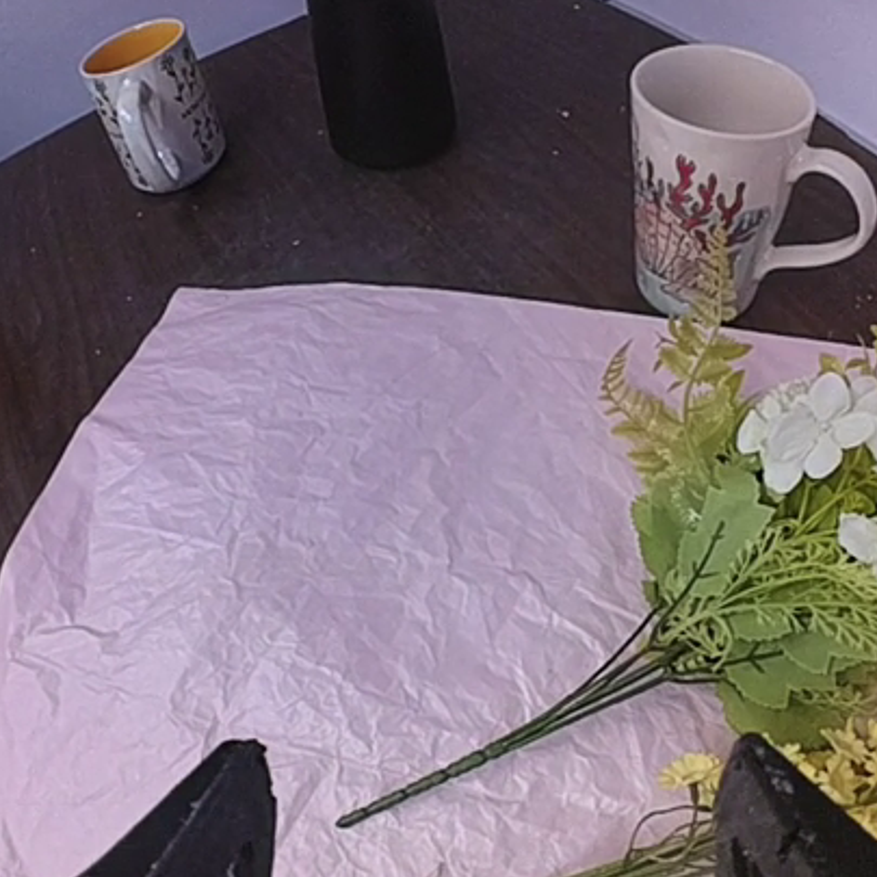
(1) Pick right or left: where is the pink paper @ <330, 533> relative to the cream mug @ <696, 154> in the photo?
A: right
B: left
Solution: B
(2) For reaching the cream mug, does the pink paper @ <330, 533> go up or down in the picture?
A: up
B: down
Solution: A
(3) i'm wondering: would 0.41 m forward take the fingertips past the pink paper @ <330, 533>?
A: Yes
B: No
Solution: A
